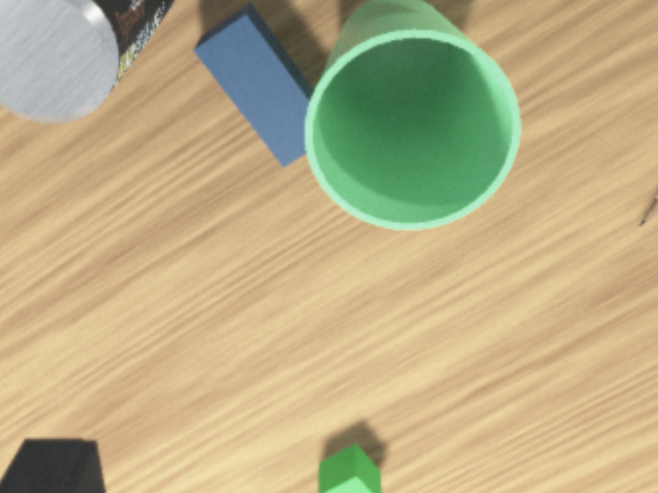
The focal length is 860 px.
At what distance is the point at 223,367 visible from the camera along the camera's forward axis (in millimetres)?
522

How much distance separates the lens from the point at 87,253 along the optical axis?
1.588ft

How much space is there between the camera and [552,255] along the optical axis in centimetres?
48.3

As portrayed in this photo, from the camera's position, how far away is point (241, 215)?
0.472 m

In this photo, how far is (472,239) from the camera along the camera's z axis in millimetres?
478

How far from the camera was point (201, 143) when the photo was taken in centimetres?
45.1

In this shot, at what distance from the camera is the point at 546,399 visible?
533 millimetres

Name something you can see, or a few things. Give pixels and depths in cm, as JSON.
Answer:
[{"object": "cup", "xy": [410, 119], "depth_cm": 41.9}, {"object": "block", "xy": [259, 81], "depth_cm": 40.9}, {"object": "can", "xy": [71, 21], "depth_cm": 28.5}]
